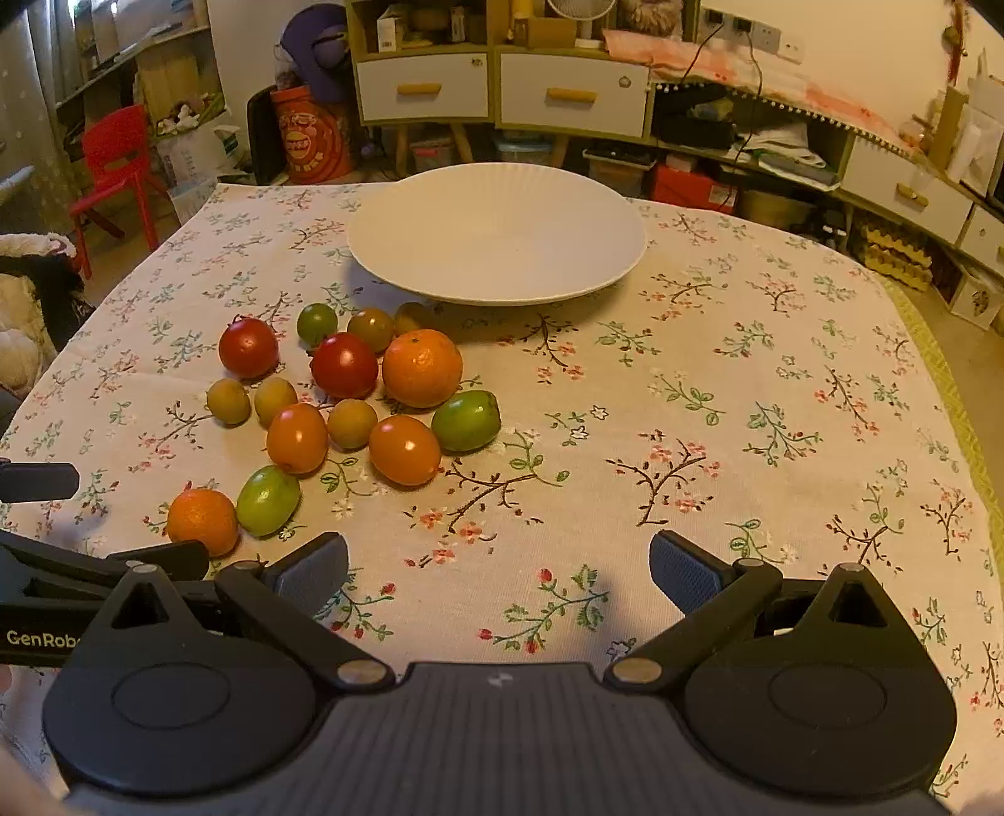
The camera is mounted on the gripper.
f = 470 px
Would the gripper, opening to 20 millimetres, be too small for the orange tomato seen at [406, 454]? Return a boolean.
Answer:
true
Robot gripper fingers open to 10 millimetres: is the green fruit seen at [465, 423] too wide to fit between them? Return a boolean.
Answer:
true
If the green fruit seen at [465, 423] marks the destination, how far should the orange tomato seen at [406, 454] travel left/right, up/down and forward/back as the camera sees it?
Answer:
right: 26 millimetres, up: 14 millimetres, forward: 7 millimetres
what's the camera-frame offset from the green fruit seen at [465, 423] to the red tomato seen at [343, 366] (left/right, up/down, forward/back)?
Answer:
left: 67 millimetres, up: 30 millimetres, forward: 26 millimetres
